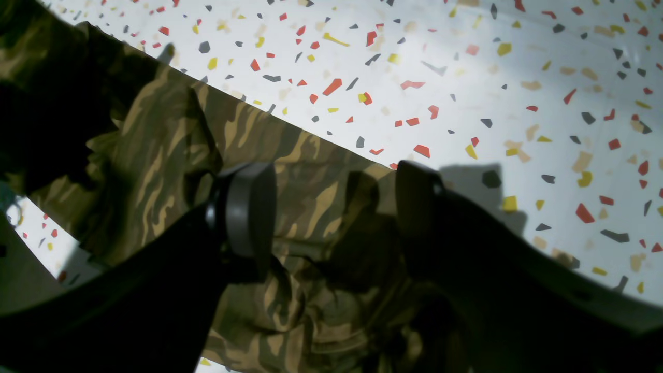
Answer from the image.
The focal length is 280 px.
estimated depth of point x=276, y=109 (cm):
27
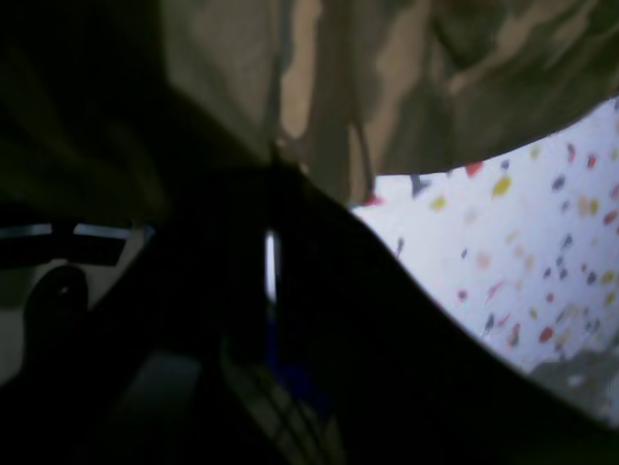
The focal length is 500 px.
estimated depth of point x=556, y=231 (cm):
29
